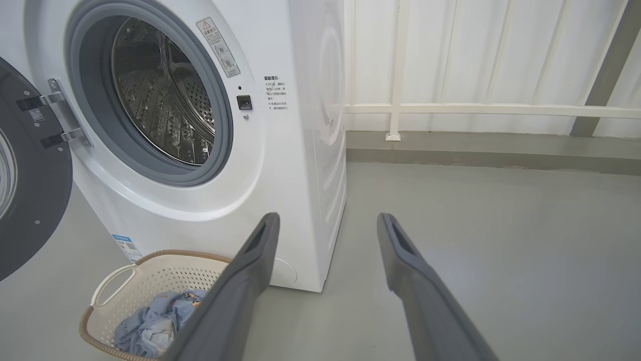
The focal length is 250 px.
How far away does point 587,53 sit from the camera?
87.5 centimetres

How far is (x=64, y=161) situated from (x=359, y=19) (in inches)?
42.40

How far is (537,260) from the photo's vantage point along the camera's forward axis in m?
0.62

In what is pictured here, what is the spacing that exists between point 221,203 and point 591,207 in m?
1.11

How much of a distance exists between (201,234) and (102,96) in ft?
1.10

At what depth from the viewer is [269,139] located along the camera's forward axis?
38.5 centimetres

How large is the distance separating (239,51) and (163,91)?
448 mm

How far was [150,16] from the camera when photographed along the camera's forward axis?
0.34 metres

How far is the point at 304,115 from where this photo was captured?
0.37 meters

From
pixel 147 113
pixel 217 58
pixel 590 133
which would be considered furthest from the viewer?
pixel 590 133

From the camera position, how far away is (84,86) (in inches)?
17.14

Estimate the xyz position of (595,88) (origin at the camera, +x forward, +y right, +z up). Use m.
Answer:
(0.900, 1.062, 0.340)

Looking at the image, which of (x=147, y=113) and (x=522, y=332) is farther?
(x=147, y=113)

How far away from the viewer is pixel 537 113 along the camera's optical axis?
3.251 ft

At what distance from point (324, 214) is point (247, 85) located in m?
0.30

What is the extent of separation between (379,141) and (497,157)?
19.46 inches

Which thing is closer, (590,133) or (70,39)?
(70,39)

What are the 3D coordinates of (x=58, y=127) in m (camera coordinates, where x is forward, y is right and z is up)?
(0.452, -0.495, 0.096)

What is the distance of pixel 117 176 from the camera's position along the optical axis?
1.754ft

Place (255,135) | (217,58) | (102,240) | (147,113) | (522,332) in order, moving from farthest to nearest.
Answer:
(102,240) → (147,113) → (522,332) → (255,135) → (217,58)

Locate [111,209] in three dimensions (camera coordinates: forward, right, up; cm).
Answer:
(57.7, -49.1, -7.5)

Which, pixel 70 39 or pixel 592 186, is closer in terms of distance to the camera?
pixel 70 39

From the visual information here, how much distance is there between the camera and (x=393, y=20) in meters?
1.00
